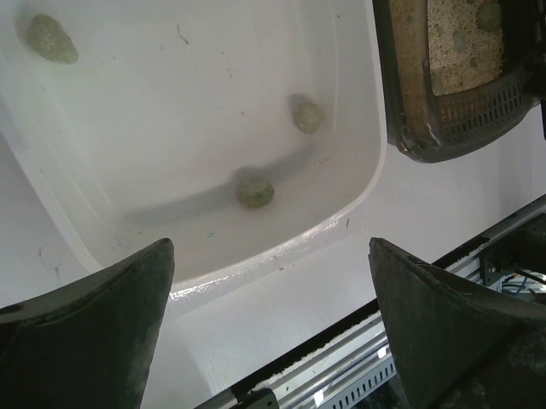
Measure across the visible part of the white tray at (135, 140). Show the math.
True size ≈ 28.3 cm
Opposite edges: (8, 144), (386, 144)
Apparent size = 386 − 8 = 378 px
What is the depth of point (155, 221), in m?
0.305
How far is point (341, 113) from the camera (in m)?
0.341
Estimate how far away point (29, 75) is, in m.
0.241
